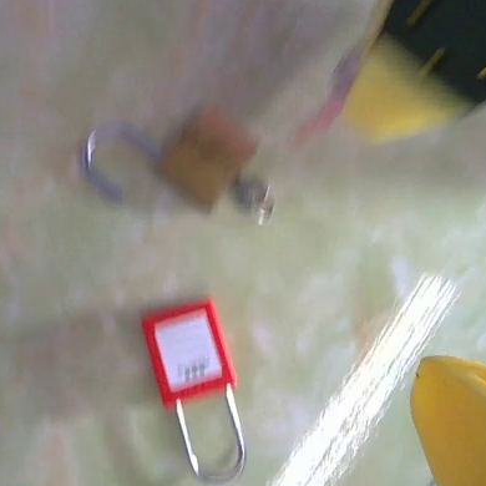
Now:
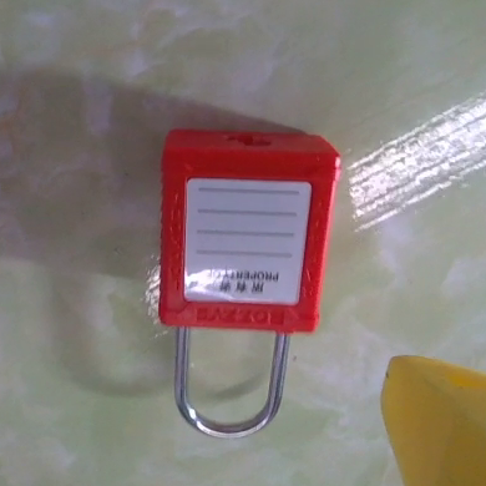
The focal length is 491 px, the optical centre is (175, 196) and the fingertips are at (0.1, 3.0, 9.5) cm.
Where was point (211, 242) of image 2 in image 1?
[174, 353]
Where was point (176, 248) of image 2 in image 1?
[159, 363]
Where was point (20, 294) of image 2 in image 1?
[88, 439]
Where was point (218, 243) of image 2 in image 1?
[177, 353]
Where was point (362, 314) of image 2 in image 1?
[268, 383]
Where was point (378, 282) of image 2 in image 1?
[266, 362]
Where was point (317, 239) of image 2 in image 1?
[217, 335]
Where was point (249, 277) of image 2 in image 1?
[196, 363]
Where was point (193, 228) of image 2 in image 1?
[164, 350]
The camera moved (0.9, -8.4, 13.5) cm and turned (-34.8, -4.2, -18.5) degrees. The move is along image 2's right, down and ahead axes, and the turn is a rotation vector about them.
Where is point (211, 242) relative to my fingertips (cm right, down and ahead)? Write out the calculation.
In image 1: (174, 353)
Lens distortion: small
Without the rotation = (174, 353) rotated by (34.8, 4.2, 18.5) degrees = (210, 48)
Disparity in y = 48 - 242 = -194 px
Pixels from centre = 48 - 196 = -148 px
Depth = (focal length * move down - pixels from centre * move ahead) / disparity = (491 * (-8.4) - (-148) * 13.5) / (-194) = (-4124.4 - (-1998)) / (-194) = -2126.4 / (-194) = 11.0 cm
Right of the camera = (x - centre x) * depth / focal length = (211 - 175) * 11.0 / 491 = 0.8 cm
Down from the camera = (y - centre y) * depth / focal length = (242 - 196) * 11.0 / 491 = 1.0 cm
Offset = (right, down, depth) - fingertips = (0.8, 1.0, 11.0) - (0.1, 3.0, 9.5) = (0.7, -2.0, 1.5) cm
Between the fingers? no
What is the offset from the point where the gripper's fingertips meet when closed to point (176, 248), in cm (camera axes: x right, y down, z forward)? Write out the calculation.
In image 1: (159, 363)
Lens distortion: small
Without the rotation = (159, 363) rotated by (34.8, 4.2, 18.5) degrees = (193, 52)
Disparity in y = 52 - 248 = -196 px
Pixels from centre = 52 - 196 = -144 px
Depth = (focal length * move down - pixels from centre * move ahead) / disparity = (491 * (-8.4) - (-144) * 13.5) / (-196) = (-4124.4 - (-1944)) / (-196) = -2180.4 / (-196) = 11.1 cm
Right of the camera = (x - centre x) * depth / focal length = (176 - 175) * 11.1 / 491 = 0.0 cm
Down from the camera = (y - centre y) * depth / focal length = (248 - 196) * 11.1 / 491 = 1.2 cm
Offset = (right, down, depth) - fingertips = (0.0, 1.2, 11.1) - (0.1, 3.0, 9.5) = (-0.1, -1.8, 1.6) cm
Between the fingers? no
